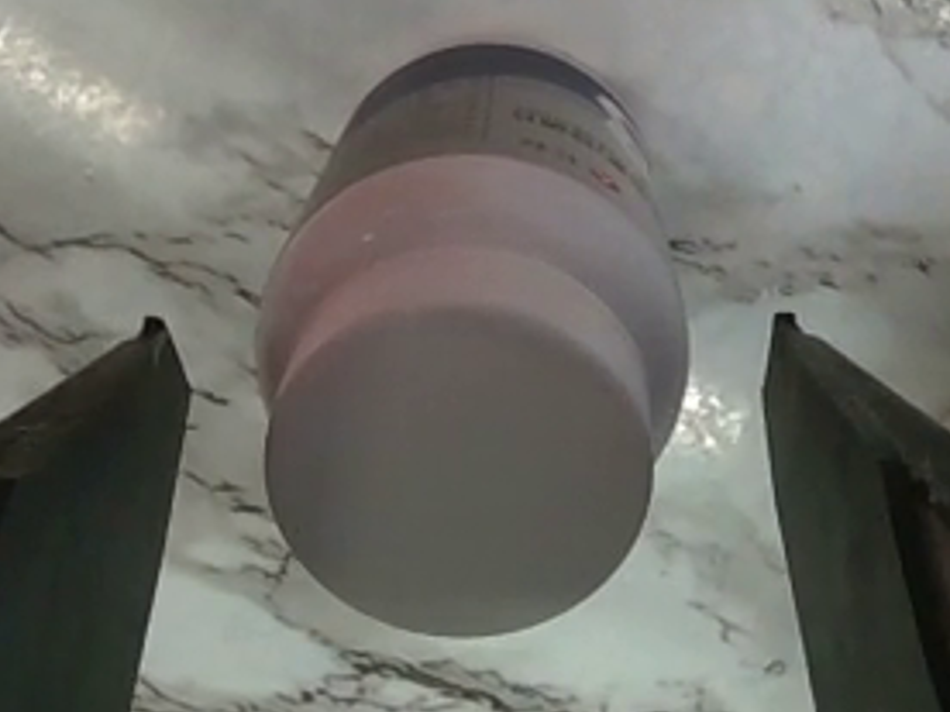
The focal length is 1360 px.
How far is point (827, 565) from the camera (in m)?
0.116
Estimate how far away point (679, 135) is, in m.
0.211
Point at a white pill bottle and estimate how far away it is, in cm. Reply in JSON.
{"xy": [473, 349], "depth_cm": 12.7}
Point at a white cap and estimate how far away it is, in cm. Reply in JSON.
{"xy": [459, 459], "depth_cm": 13.0}
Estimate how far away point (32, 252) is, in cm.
22.0
